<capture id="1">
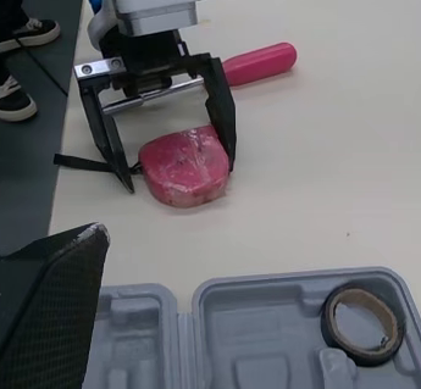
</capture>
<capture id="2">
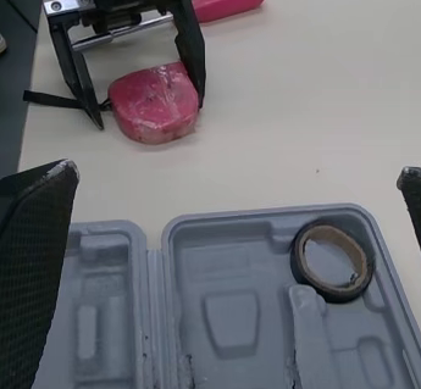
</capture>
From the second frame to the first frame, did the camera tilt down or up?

Up

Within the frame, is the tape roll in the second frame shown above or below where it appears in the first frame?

Above

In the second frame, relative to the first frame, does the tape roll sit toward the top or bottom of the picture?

Top

